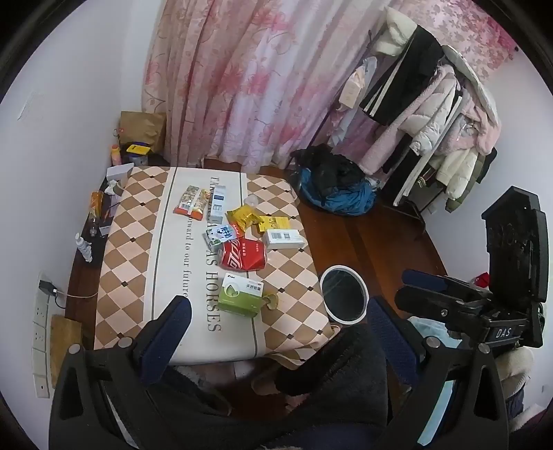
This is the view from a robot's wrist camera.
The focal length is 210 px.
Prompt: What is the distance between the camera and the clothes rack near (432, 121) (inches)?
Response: 30.6 in

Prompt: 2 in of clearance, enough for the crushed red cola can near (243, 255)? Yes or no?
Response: no

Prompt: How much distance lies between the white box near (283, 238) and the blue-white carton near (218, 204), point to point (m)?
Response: 0.199 m

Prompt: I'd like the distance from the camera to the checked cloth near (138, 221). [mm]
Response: 466 mm

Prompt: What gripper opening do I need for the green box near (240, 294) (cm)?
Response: 9.0 cm

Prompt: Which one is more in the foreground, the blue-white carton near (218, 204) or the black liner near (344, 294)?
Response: the blue-white carton

